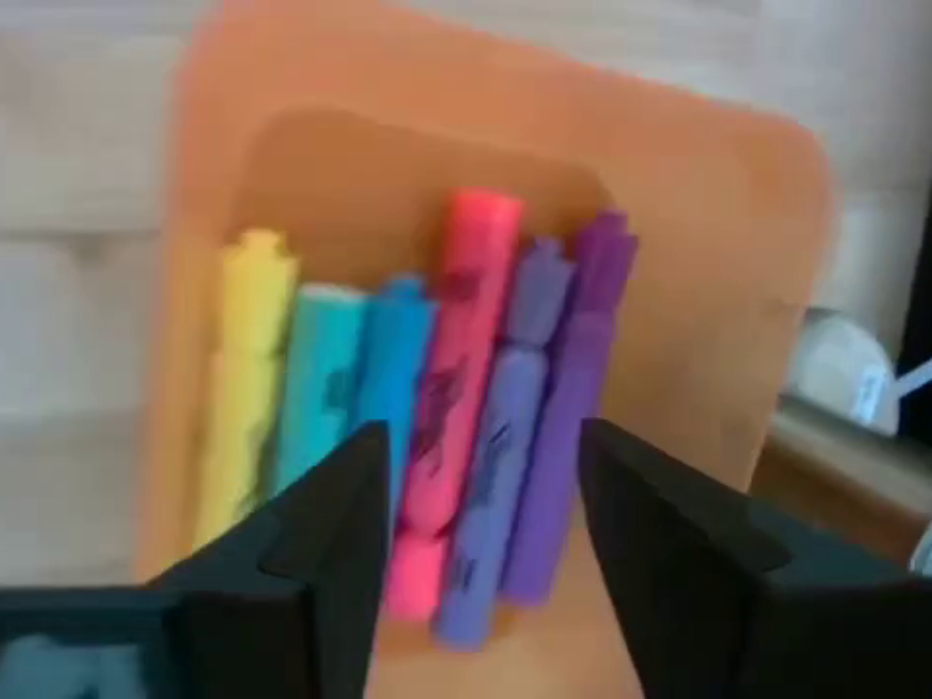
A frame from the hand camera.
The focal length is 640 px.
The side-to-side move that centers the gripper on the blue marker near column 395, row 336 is 2.1 cm left.
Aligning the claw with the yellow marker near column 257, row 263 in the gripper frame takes 5.4 cm left and 2.1 cm up.
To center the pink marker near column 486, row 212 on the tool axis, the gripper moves 0.2 cm right and 3.1 cm up.
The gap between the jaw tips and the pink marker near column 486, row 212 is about 7.3 cm.
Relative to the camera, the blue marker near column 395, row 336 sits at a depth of 16.1 cm.
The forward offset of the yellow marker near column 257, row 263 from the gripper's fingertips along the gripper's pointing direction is 5.3 cm.
